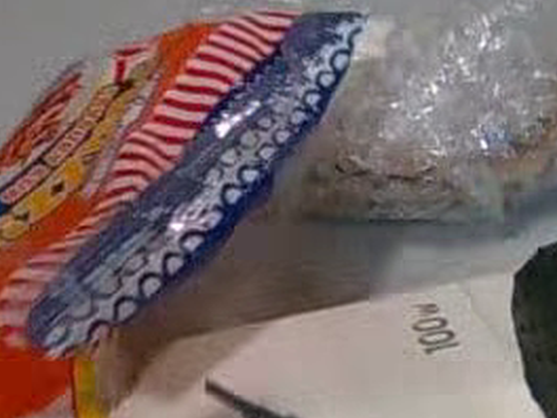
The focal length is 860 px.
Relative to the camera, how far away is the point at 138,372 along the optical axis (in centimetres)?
21.0

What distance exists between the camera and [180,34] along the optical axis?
0.247m

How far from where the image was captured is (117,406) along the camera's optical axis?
197 mm

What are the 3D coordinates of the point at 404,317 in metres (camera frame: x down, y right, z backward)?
(0.026, 0.029, -0.207)

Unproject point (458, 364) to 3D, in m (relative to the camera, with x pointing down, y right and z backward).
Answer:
(0.033, 0.038, -0.189)

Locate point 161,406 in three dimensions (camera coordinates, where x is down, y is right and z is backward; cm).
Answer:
(4.5, -2.7, -19.6)

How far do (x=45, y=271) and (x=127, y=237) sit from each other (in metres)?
0.022

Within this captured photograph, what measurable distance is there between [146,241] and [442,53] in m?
0.104

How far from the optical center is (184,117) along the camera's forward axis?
220 millimetres

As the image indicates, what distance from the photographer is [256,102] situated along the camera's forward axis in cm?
21.8

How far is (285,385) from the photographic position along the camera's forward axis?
0.638ft

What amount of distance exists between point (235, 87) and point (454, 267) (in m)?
0.076

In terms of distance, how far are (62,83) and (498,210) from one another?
14.1 centimetres

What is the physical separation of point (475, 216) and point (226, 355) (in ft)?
0.255

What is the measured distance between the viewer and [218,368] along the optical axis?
203mm

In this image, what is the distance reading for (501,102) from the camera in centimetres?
23.3

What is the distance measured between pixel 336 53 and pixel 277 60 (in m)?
0.015

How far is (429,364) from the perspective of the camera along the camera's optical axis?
0.190 meters
